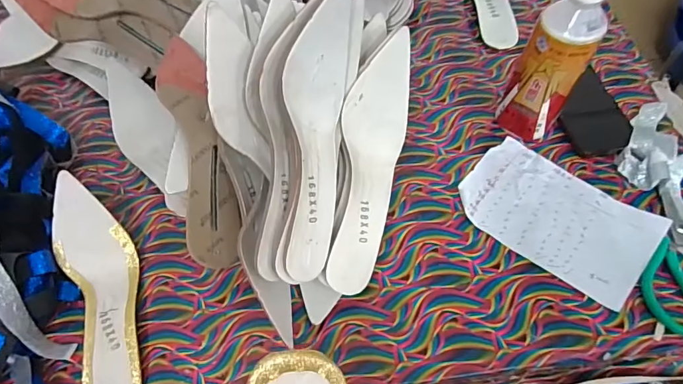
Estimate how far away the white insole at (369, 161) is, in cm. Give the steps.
Opposite edges: (386, 39), (359, 293)
True size ~ 25.6 cm
Apparent size = sqrt((386 - 359)**2 + (293 - 39)**2) = 255 px
Focal length ~ 430 px
Distance from the camera = focal length * true size / apparent size = 430 * 25.6 / 255 = 43.2 cm
